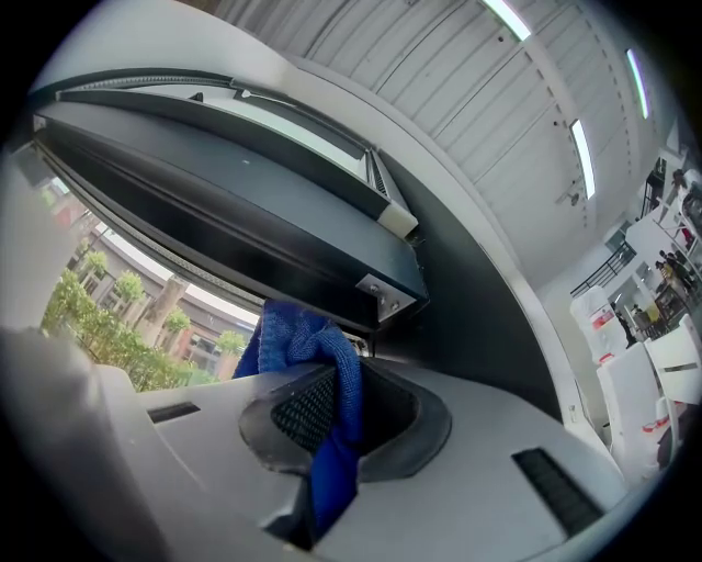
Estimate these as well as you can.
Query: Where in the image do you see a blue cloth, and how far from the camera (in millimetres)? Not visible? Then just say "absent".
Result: (303, 340), 98 mm
